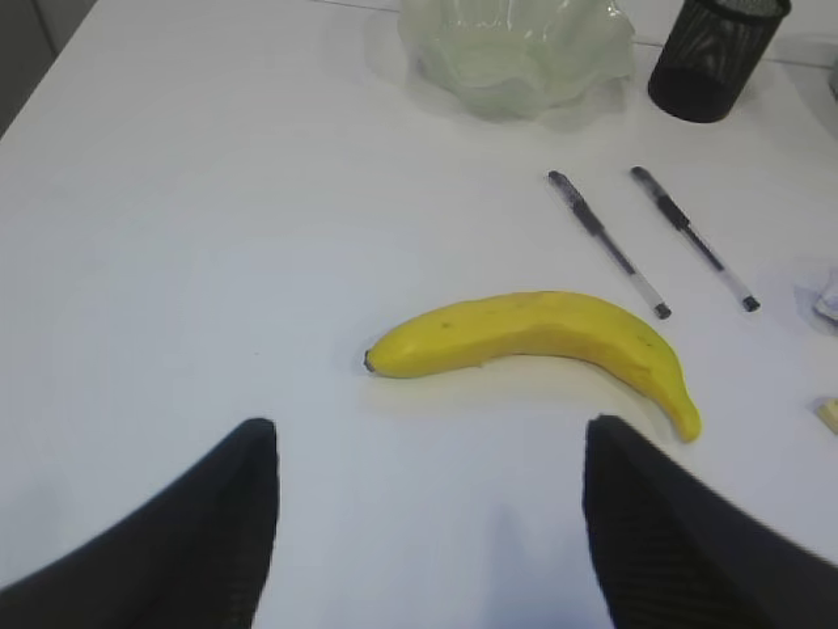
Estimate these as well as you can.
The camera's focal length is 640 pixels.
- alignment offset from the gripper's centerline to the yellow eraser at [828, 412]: 25.2cm right, 14.2cm down
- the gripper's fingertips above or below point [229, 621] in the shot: Above
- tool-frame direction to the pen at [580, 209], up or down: Down
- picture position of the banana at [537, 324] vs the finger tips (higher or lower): Higher
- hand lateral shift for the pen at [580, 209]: 12.0cm right
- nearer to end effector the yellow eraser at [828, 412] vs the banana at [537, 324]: The banana
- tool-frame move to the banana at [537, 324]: 6.7cm right, 8.4cm down, 25.4cm forward
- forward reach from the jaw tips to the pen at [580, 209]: 38.9cm
